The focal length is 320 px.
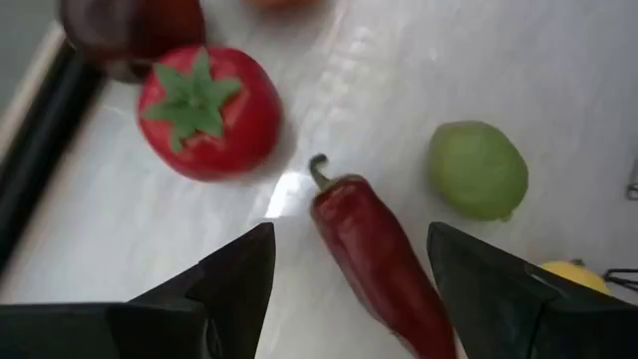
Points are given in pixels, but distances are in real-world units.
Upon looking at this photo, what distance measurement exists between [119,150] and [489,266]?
21.4 cm

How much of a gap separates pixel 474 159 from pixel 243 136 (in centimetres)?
11.6

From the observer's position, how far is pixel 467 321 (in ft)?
0.27

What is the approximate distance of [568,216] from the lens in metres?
0.20

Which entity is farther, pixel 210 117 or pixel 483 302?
pixel 210 117

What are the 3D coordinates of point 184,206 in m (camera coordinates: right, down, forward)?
(-0.085, 0.015, 0.200)

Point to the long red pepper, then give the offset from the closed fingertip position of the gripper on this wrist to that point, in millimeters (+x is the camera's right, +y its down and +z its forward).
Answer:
(374, 248), offset (17, 15, 58)

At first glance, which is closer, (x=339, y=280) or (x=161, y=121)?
(x=161, y=121)

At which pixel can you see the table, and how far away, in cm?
(558, 81), 20.7 cm

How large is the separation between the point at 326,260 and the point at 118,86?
0.568ft

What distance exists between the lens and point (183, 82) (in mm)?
143

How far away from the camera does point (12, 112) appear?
0.610 ft

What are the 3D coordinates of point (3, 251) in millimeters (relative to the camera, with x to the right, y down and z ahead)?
(-188, 41, 189)

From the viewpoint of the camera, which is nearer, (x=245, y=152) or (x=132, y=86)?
(x=245, y=152)

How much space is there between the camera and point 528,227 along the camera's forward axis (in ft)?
0.65

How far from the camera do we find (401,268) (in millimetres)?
168

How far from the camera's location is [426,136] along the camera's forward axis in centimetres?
20.4

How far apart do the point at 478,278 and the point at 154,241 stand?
186mm

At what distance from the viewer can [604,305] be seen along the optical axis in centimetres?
5.6
